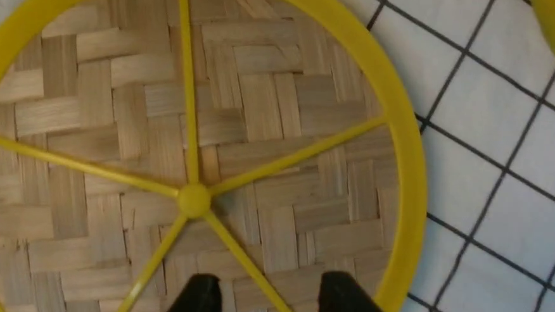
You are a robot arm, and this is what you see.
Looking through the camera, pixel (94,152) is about 24.6 centimeters away.
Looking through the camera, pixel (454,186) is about 28.8 centimeters away.
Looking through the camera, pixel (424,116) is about 28.7 centimeters away.
